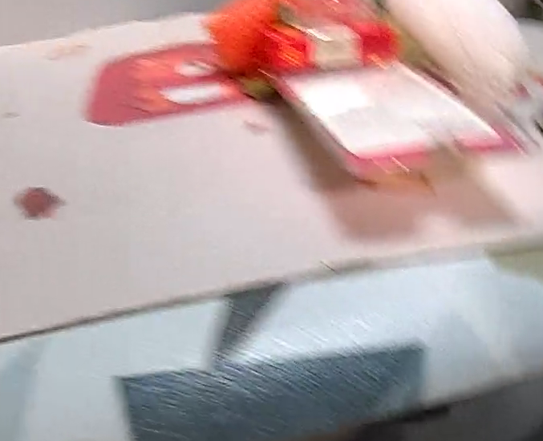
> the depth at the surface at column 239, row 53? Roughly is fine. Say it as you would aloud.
Thirty-seven centimetres.
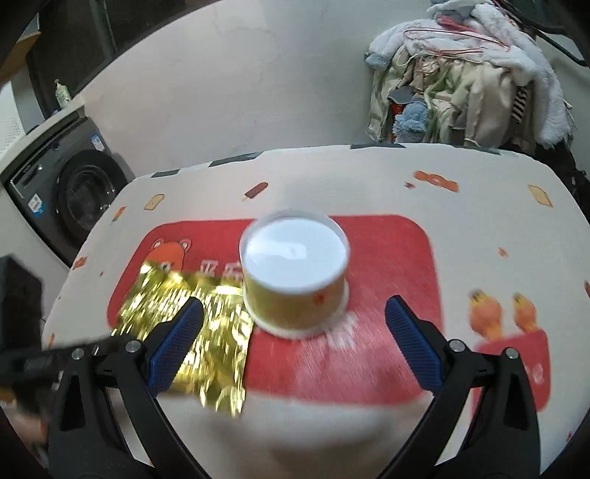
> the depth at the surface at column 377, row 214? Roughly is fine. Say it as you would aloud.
Twenty-three centimetres.
